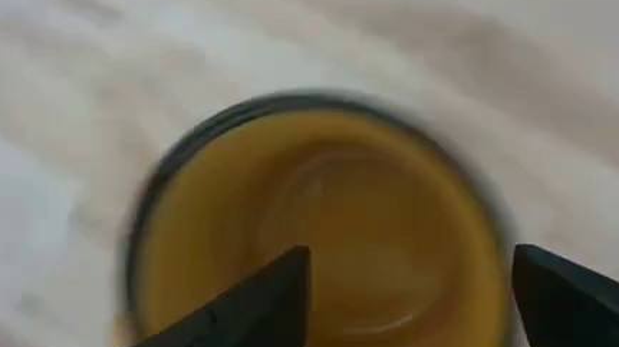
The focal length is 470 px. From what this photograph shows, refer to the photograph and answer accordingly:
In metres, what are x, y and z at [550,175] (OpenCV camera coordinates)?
(0.108, 0.001, 0.197)

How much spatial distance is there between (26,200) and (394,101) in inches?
7.93

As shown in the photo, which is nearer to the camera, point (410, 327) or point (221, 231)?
point (221, 231)

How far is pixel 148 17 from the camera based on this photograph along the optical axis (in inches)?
9.62

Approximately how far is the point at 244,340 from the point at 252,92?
17.9 cm

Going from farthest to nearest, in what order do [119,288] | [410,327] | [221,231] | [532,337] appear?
[119,288]
[410,327]
[221,231]
[532,337]

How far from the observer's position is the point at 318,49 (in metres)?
0.223

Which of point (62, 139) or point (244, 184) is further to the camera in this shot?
point (62, 139)

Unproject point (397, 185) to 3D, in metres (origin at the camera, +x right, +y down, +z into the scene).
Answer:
(0.040, 0.006, 0.208)

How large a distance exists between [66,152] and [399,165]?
17.4 centimetres

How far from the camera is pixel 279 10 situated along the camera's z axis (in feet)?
0.744

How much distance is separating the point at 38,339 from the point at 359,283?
0.181 metres

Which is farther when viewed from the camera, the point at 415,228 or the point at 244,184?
the point at 415,228

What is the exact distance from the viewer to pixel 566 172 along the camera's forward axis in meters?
0.196

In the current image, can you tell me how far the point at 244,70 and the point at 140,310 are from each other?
0.427 ft

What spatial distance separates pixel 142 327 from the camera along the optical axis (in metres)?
0.139

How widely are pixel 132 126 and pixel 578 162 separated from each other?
216 mm

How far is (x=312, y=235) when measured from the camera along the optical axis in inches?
8.65

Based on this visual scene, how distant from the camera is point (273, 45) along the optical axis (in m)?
0.228

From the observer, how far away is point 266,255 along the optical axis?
0.720 ft

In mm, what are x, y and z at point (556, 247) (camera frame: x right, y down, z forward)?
(112, 33, 198)

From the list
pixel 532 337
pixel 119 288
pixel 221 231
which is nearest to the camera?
pixel 532 337

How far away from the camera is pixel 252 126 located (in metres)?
0.135
